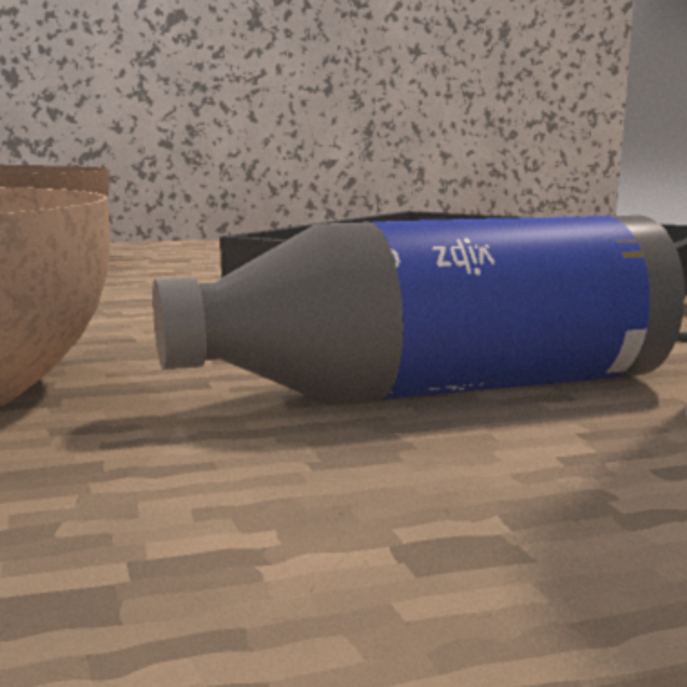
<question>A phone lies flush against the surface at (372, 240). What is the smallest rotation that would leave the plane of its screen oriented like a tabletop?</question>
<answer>28°.</answer>
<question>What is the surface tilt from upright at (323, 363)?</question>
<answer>21°.</answer>
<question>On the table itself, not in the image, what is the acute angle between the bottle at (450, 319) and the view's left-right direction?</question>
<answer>18°.</answer>
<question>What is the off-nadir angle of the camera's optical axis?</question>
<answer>78°.</answer>
